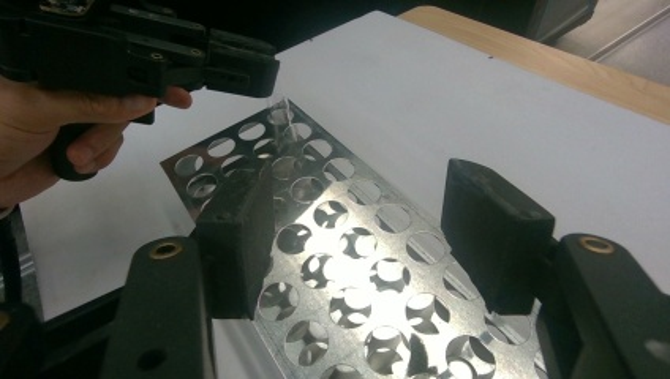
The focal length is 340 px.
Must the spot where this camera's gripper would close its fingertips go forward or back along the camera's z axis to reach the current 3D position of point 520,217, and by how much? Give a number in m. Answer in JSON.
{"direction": "back", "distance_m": 0.039}

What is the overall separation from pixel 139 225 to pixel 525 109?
1.216ft

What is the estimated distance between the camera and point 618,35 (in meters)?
1.691

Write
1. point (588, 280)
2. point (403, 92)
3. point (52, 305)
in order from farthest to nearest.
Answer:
point (403, 92) → point (52, 305) → point (588, 280)

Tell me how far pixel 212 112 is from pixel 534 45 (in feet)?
1.381

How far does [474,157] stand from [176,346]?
29.7 centimetres

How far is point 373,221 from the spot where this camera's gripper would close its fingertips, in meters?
0.068

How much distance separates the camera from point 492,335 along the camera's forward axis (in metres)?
0.138

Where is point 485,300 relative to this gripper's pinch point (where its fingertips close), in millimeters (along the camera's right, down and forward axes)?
(28, 21, -29)

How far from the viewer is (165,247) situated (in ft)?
0.233

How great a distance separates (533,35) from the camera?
1.380m

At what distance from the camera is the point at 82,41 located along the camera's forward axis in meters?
0.146

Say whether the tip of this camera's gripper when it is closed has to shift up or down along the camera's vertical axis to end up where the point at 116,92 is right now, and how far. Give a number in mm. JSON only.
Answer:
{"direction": "up", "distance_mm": 52}

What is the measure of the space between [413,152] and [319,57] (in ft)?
0.670

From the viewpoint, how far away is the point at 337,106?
0.368m

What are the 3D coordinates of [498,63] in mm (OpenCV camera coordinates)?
(189, -144, 394)

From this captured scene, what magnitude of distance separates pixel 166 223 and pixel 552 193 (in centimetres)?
31.2

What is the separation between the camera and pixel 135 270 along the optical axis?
6.4 centimetres

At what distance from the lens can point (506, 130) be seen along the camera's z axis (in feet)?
1.054

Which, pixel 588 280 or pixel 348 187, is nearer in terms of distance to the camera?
pixel 588 280

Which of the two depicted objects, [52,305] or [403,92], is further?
[403,92]

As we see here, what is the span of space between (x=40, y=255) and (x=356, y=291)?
271 mm

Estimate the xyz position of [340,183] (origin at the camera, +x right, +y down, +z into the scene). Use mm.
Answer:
(3, -3, 198)

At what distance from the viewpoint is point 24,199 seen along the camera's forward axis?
0.673 feet

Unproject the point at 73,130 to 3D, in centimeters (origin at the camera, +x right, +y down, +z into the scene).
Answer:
(-15.2, -3.4, 19.8)

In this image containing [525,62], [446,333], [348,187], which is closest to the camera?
[446,333]

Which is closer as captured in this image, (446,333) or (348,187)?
(446,333)
